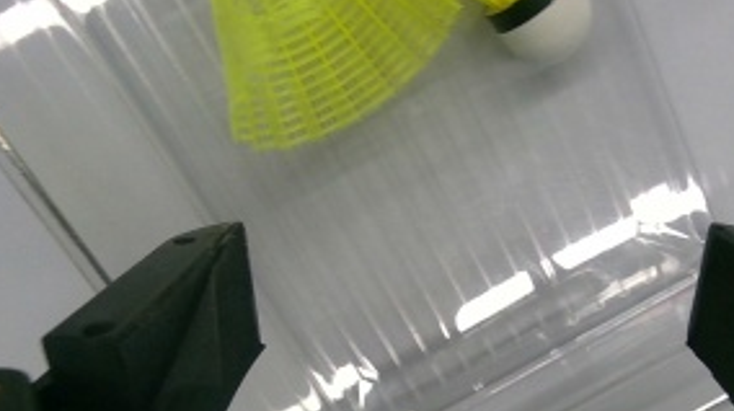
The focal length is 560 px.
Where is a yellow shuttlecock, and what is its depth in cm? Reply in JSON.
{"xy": [326, 40], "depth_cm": 16.3}
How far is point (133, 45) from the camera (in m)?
0.163
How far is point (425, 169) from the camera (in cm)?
18.4
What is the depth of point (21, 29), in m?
0.158
